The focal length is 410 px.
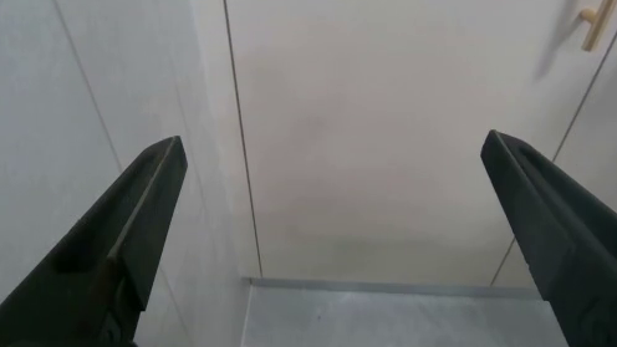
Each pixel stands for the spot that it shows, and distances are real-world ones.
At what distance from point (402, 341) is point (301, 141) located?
0.45 meters

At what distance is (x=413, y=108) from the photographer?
46.7cm

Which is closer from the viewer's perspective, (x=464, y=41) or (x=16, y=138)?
(x=16, y=138)

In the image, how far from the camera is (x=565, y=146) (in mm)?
504

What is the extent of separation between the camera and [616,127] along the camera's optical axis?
48.5 cm

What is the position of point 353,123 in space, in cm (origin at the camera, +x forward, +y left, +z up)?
(48.2, -5.3, 5.9)

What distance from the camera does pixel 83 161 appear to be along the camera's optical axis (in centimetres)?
20.6

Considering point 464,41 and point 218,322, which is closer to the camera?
point 464,41

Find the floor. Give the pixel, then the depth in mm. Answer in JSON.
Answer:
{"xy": [382, 335], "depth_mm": 740}

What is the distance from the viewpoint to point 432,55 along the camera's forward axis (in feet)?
1.39

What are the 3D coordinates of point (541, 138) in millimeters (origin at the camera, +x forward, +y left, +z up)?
(497, -287, 43)

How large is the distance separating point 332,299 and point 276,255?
0.20 meters

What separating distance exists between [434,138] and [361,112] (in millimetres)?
100

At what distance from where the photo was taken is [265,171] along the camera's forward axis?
1.738 feet

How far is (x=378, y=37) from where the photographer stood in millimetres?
411

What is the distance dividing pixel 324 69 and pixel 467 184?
260 millimetres

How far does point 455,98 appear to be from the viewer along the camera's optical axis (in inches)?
18.05

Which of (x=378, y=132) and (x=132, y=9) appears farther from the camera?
(x=378, y=132)
